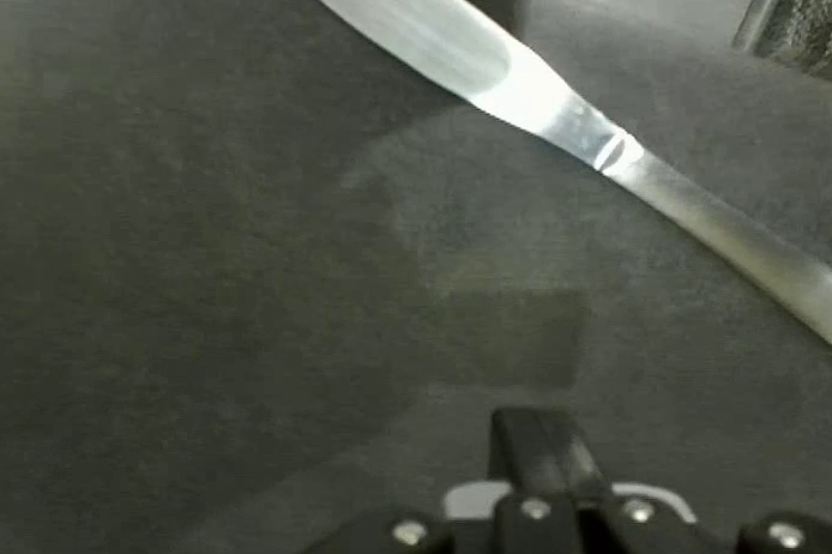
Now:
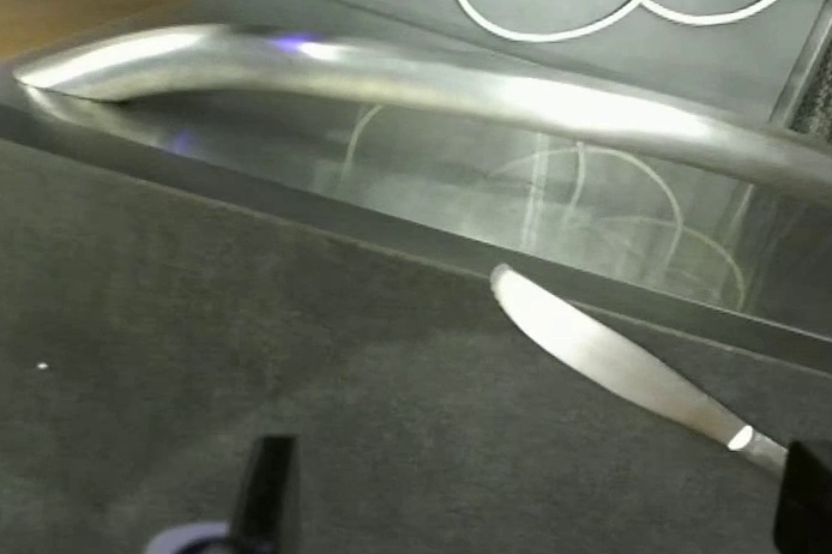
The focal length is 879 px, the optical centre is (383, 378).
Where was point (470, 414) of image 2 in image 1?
[231, 119]
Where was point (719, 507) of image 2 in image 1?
[592, 272]
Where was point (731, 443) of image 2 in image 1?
[598, 162]
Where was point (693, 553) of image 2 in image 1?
[560, 343]
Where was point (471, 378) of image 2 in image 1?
[226, 58]
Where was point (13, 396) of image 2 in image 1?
out of view
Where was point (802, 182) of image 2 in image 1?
out of view
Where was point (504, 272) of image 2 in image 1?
out of view
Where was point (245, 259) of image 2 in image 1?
out of view
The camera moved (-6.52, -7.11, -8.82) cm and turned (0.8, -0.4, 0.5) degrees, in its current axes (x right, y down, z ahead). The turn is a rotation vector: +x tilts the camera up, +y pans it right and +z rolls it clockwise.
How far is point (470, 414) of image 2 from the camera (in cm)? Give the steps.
Same point in image 1: (231, 119)
Lens distortion: small
Without the rotation = (231, 119) rotated by (-0.8, 0.4, -0.5) degrees = (236, 134)
Parallax in y = 134 - 414 = -280 px
Pixels from centre = 134 - 378 = -244 px
Depth = (focal length * move down - pixels from centre * move ahead) / parallax = (879 * (-7.11) - (-244) * (-8.82)) / (-280) = (-6249.69 - 2152.08) / (-280) = -8401.77 / (-280) = 30.0 cm
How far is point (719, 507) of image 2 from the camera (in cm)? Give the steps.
Same point in image 1: (592, 272)
Lens distortion: small
Without the rotation = (592, 272) rotated by (-0.8, 0.4, -0.5) degrees = (597, 282)
Parallax in y = 282 - 507 = -225 px
Pixels from centre = 282 - 378 = -96 px
Depth = (focal length * move down - pixels from centre * move ahead) / parallax = (879 * (-7.11) - (-96) * (-8.82)) / (-225) = (-6249.69 - 846.72) / (-225) = -7096.41 / (-225) = 31.5 cm
